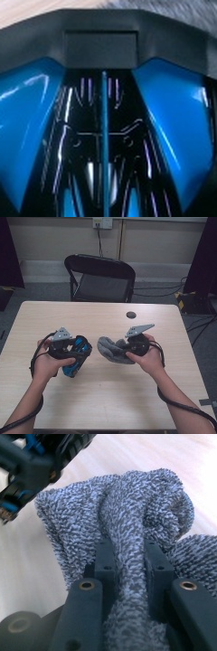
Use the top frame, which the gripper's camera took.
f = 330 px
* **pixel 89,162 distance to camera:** 74 mm
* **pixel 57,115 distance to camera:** 76 mm
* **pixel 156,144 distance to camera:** 75 mm
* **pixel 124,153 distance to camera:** 75 mm
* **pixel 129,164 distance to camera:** 75 mm
